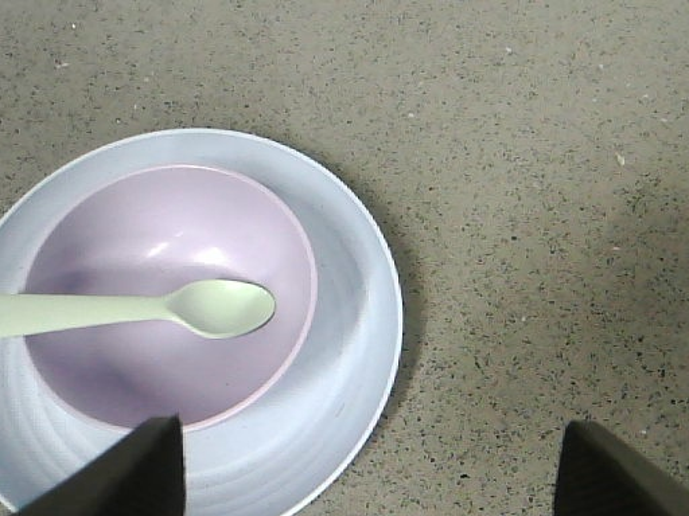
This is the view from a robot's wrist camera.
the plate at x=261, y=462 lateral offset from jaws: 2.1 in to the left.
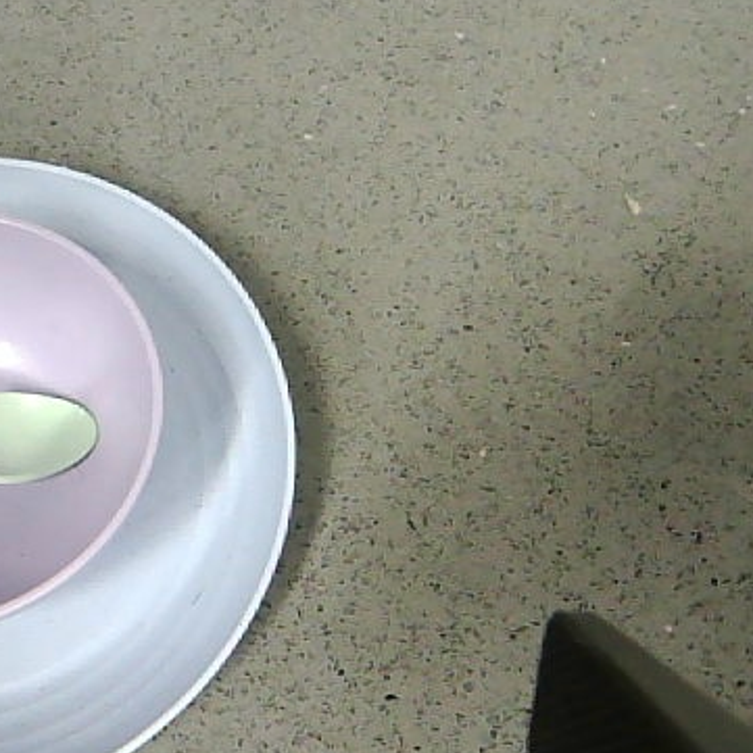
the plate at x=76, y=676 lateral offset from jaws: 2.1 in to the left.
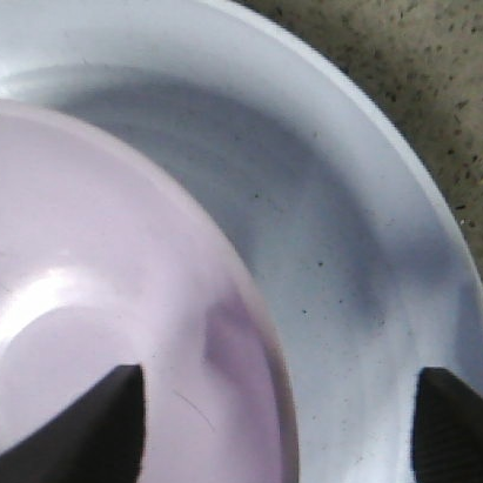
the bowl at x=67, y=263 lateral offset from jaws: 2.1 in to the left.
